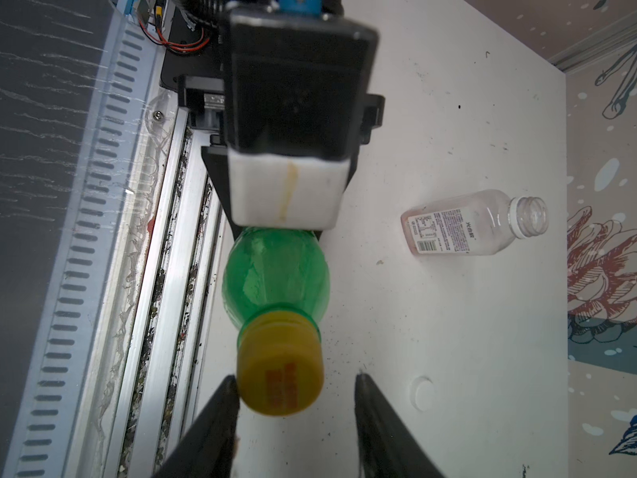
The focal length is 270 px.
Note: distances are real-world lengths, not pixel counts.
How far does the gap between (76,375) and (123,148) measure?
0.200 m

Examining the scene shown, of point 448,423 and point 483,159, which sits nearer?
point 448,423

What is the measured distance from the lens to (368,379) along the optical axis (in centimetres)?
9.2

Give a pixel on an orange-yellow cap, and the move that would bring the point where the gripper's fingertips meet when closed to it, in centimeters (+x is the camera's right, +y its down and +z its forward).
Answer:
[280,372], offset (-0.6, -0.9, -0.9)

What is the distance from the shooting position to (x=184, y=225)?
0.895 ft

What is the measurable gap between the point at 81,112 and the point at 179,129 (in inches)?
3.33

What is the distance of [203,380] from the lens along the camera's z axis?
275 mm

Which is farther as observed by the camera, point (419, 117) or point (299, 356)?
point (419, 117)

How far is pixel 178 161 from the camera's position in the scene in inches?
10.71

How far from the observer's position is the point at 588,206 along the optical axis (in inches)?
24.60

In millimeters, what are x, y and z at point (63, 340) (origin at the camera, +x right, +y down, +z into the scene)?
(-227, 84, 221)

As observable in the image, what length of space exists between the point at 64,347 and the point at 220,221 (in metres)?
0.174

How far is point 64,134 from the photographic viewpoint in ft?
0.741

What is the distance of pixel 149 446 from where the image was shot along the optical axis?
0.818 feet

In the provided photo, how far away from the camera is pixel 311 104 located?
0.182 ft

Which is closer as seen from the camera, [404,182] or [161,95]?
[161,95]

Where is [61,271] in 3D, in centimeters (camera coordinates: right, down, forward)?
(-23.1, 2.7, 22.2)

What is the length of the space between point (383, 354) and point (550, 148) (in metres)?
0.568
